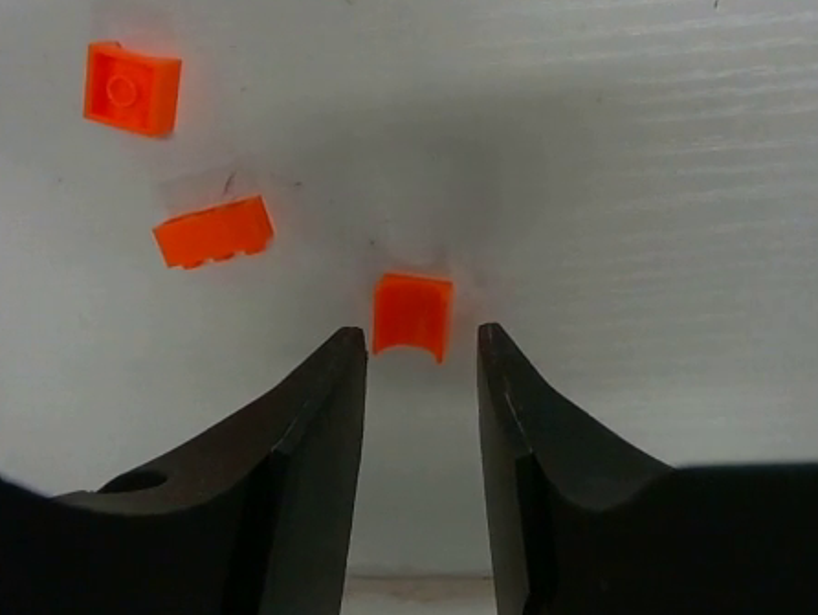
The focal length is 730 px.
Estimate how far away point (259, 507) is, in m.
0.069
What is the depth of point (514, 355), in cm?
12.3
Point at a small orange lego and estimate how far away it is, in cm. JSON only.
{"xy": [131, 89], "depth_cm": 14.9}
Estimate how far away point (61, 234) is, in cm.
17.1
